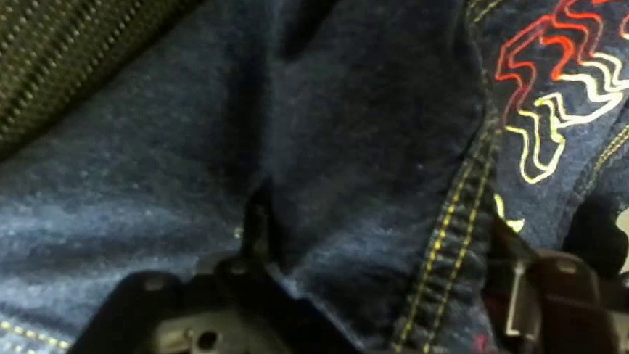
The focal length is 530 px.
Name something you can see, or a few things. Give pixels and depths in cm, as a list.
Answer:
- cloth (357, 141): 13.3 cm

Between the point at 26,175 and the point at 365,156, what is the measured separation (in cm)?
8.1

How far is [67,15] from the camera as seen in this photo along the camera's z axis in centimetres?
12.1

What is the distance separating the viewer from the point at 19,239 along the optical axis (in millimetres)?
124

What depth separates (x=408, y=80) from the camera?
133 mm

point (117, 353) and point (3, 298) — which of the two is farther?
point (3, 298)

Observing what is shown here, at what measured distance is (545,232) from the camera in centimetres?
28.6

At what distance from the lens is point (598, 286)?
0.13 m

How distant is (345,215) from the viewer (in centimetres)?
13.3

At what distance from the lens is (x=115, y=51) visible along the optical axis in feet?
0.43

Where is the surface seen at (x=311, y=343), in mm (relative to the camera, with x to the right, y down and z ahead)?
(-1, 28, 91)

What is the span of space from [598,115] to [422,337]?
6.34 inches

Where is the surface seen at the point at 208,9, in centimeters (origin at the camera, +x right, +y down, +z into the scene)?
(-2.7, -4.3, 13.4)

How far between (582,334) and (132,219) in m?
0.10

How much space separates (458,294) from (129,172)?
0.09m

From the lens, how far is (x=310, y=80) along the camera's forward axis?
134 millimetres

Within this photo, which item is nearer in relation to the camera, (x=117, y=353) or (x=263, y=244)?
(x=117, y=353)
